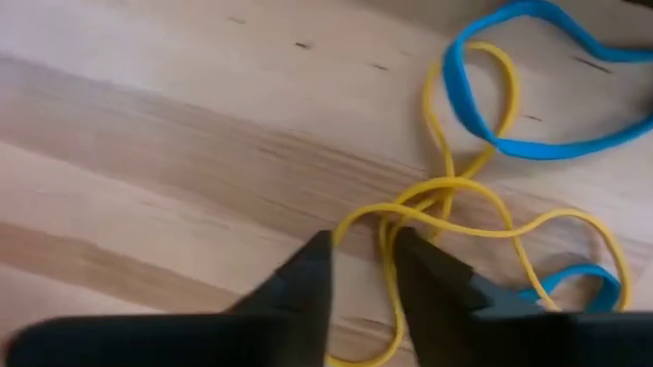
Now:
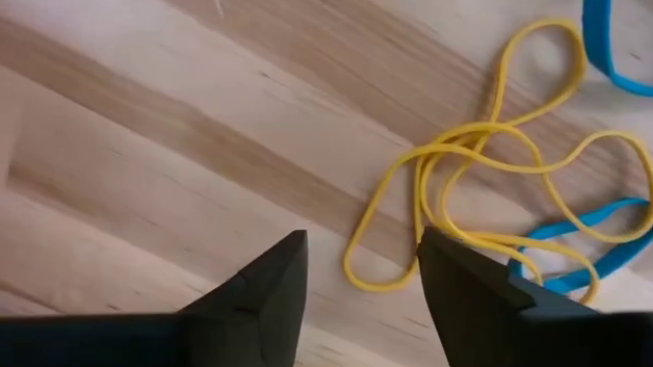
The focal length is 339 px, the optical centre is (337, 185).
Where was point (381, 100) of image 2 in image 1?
[269, 207]
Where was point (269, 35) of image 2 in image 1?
[143, 166]
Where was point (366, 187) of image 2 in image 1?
hidden
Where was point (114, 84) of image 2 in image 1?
[10, 235]
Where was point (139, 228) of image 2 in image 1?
hidden
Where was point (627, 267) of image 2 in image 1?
hidden
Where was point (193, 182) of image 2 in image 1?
[108, 312]
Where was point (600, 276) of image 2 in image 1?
hidden
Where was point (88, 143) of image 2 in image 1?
out of view
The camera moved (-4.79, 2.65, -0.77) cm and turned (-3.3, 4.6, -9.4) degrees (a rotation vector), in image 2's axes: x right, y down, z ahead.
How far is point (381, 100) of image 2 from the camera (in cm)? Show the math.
Match in image 1: (269, 207)
Lens distortion: small
Without the rotation = (269, 207) rotated by (3.3, -4.6, 9.4) degrees = (239, 174)
Disparity in x = 239 − 381 = -142 px
Pixels from centre = 239 − 337 = -98 px
Depth = (focal length × move right − pixels from centre × move ahead) ÷ disparity = (339 × (-4.79) − (-98) × (-0.77)) ÷ (-142) = (-1623.81 − 75.46) ÷ (-142) = -1699.27 ÷ (-142) = 12.0 cm
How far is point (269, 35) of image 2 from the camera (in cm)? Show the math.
Match in image 1: (143, 166)
Lens distortion: small
Without the rotation = (143, 166) rotated by (3.3, -4.6, 9.4) degrees = (111, 109)
Disparity in x = 111 − 269 = -158 px
Pixels from centre = 111 − 337 = -226 px
Depth = (focal length × move right − pixels from centre × move ahead) ÷ disparity = (339 × (-4.79) − (-226) × (-0.77)) ÷ (-158) = (-1623.81 − 174.02) ÷ (-158) = -1797.83 ÷ (-158) = 11.4 cm
